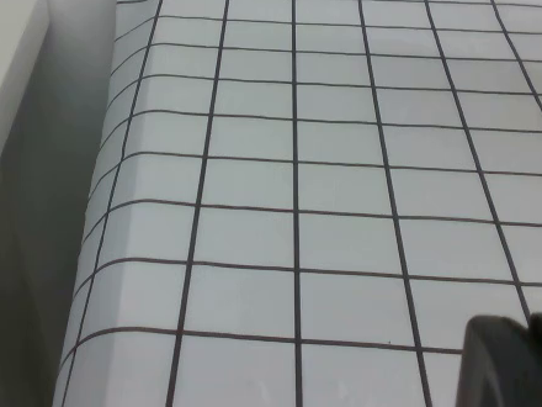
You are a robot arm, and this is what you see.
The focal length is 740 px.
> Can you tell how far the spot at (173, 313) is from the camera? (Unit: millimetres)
306 mm
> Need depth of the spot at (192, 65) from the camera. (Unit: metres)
0.449 m
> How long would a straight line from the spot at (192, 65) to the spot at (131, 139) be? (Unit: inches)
3.1 in
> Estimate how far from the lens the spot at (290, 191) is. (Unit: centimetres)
36.8 cm
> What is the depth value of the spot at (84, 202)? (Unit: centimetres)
66.0 cm
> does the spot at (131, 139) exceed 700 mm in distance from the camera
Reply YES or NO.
NO
